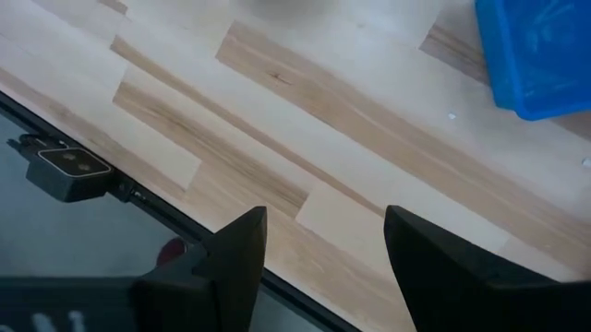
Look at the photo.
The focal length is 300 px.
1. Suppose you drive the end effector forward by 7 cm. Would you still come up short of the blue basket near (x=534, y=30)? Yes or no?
Yes.
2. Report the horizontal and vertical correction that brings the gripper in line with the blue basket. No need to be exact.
I'd say 17 cm right and 7 cm up.
